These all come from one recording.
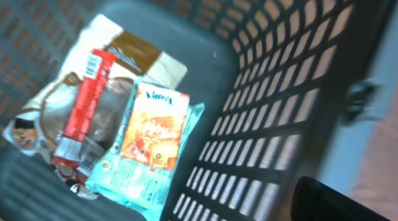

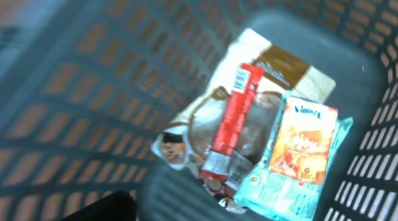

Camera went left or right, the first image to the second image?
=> left
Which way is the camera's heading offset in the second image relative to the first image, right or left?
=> left
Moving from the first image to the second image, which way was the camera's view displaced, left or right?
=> left
